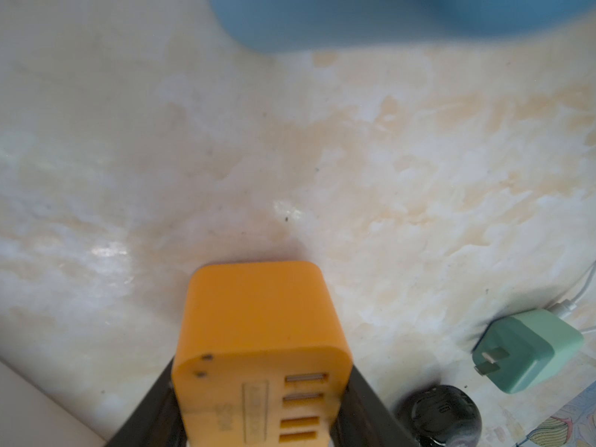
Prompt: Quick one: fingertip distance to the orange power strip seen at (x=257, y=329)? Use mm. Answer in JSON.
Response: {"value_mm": 37}

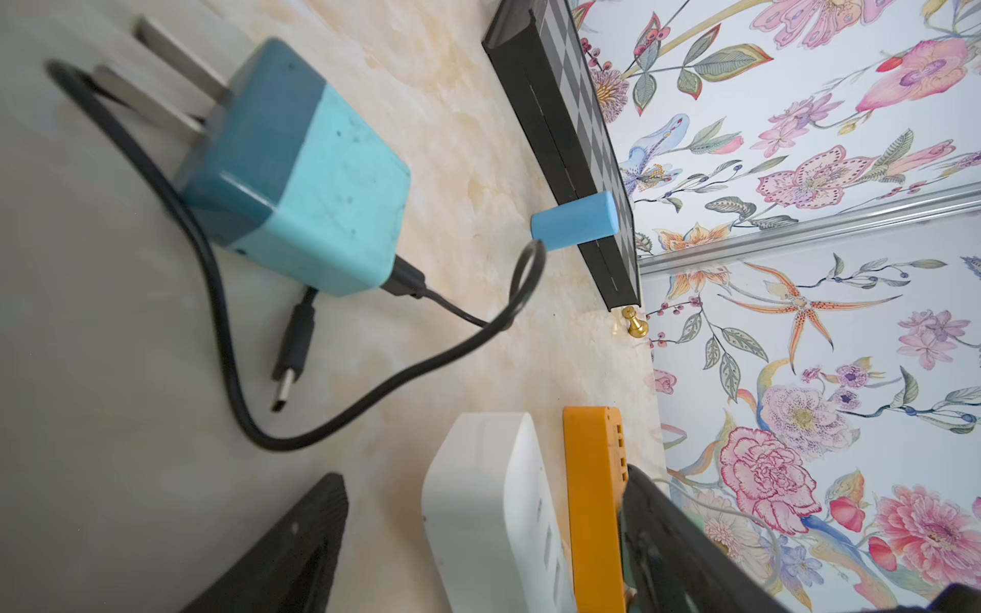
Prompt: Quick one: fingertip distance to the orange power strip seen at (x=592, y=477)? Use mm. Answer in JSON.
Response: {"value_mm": 165}

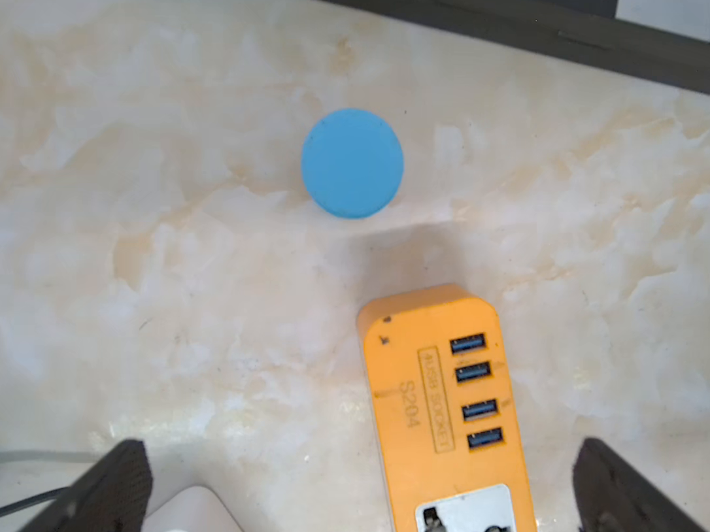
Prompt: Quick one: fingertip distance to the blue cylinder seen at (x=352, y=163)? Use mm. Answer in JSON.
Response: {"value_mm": 71}

